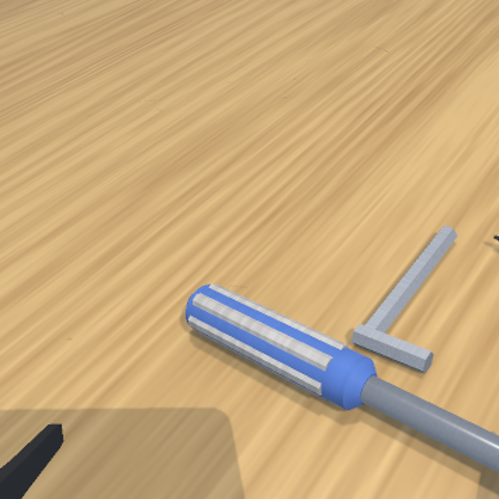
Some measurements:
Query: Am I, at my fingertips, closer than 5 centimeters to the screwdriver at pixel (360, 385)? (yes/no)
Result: yes
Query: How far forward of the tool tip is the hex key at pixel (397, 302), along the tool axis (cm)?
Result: 6.6 centimeters
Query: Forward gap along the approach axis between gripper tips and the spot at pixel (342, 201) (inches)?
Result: 5.0 inches
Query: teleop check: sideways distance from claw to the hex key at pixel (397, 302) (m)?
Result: right: 0.023 meters
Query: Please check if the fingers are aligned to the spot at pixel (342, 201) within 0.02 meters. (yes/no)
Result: no
